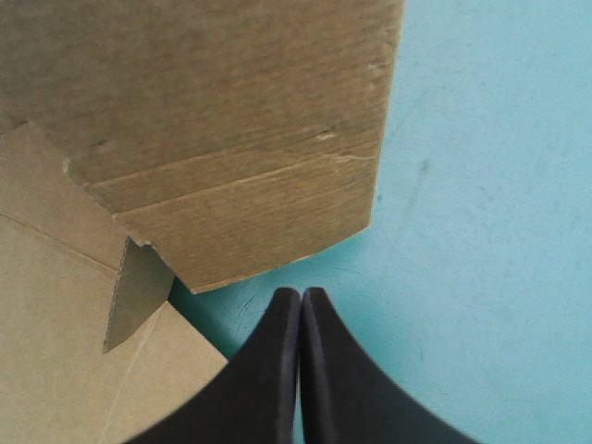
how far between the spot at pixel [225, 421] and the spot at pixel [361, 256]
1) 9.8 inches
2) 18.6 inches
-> 1
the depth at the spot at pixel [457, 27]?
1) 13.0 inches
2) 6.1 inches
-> 1
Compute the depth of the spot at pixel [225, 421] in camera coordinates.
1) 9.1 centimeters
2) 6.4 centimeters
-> 2
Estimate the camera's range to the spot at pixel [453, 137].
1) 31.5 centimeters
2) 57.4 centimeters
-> 1
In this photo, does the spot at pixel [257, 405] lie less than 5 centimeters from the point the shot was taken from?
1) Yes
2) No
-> 2
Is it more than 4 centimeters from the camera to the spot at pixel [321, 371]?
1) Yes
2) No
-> 1
